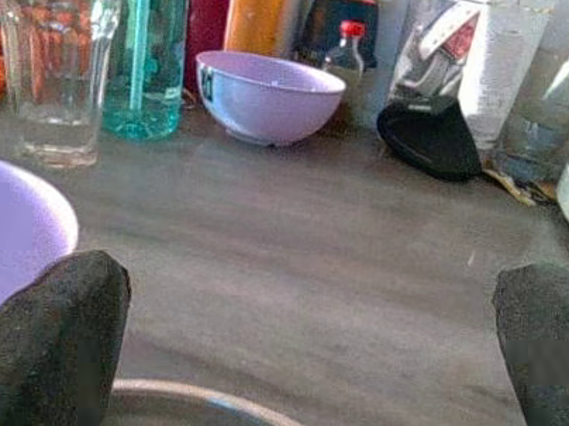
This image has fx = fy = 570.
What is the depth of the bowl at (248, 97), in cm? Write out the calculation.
Real size ≈ 12.1 cm
Endpoints: (199, 89), (332, 113)
Size in the image = √((332 − 199)² + (113 − 89)²) = 135 px
Distance from the camera = focal length × real size ÷ size in the image = 570 × 12.1 ÷ 135 = 51.1 cm
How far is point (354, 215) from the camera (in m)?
0.424
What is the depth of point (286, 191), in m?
0.441
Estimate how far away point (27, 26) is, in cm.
34.7
